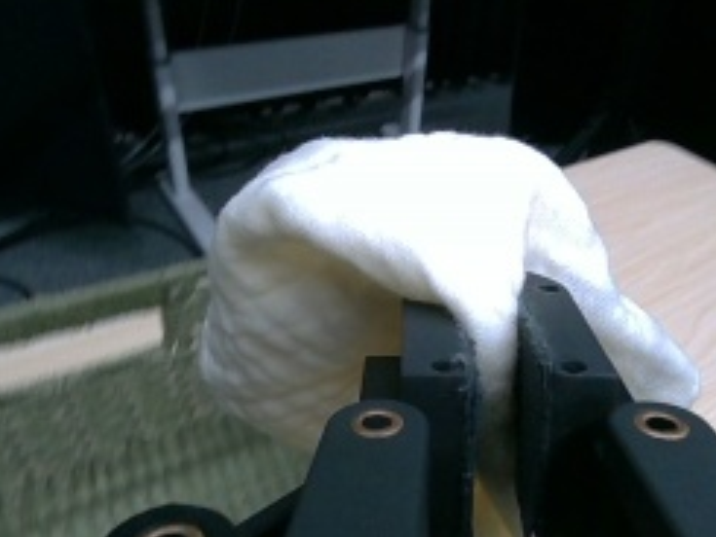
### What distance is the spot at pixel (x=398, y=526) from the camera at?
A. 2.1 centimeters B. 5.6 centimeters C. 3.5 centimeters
B

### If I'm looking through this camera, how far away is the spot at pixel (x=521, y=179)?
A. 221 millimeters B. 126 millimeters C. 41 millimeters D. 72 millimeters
B

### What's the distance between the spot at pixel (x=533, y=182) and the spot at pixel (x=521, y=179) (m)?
0.003 meters.

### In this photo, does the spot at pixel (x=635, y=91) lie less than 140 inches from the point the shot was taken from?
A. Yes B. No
A

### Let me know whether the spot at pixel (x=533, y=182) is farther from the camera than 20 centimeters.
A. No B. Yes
A

